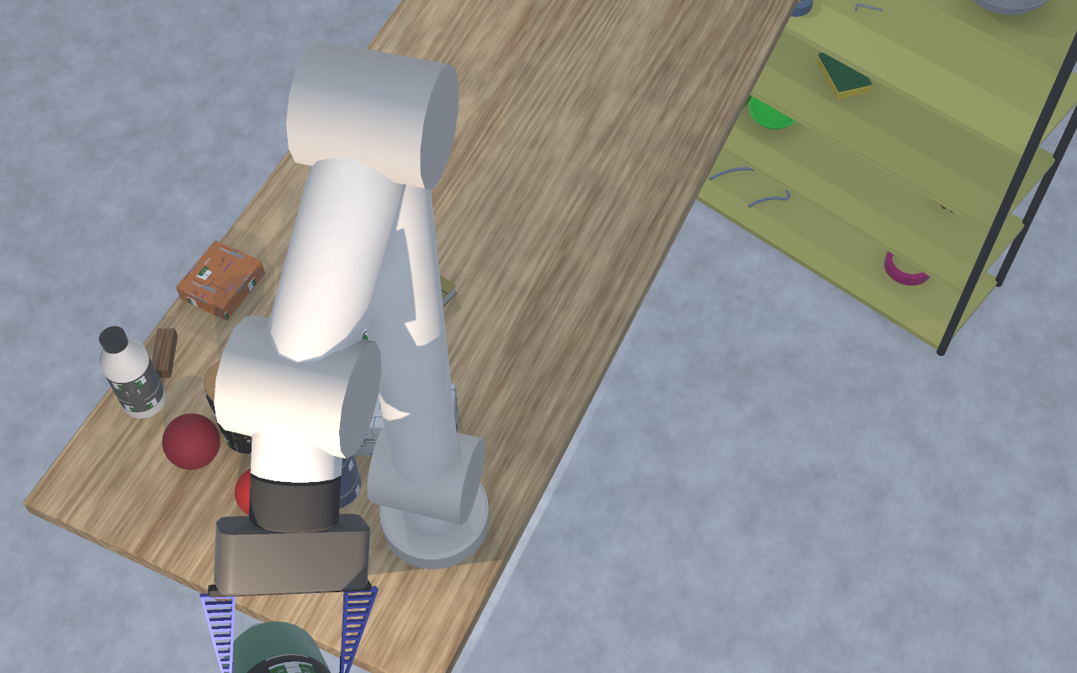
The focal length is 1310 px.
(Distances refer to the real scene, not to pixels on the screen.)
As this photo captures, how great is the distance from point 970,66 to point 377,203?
1580mm

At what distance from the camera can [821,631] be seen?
2.306 metres

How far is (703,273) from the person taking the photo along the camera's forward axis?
8.989ft

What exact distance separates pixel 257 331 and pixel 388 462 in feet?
1.282

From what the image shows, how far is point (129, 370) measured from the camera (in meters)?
1.531

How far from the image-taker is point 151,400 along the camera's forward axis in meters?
1.592

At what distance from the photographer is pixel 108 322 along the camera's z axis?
2.693 m

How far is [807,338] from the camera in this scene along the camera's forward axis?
104.20 inches

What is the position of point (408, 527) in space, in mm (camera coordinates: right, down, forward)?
(-147, 216, 1487)

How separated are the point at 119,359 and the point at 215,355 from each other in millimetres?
161

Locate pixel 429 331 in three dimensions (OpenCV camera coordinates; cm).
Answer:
(-9.7, -0.4, 117.3)

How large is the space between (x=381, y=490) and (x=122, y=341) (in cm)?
36.6

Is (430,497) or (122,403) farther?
(122,403)

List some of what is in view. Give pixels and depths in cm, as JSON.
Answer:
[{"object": "bottle", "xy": [130, 373], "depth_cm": 153.3}, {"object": "block", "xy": [164, 352], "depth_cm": 164.4}]

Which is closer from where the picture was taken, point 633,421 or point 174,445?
point 174,445

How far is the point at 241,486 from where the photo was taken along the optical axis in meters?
1.501

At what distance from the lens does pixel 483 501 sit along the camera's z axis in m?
1.504

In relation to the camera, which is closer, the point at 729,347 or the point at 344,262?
the point at 344,262
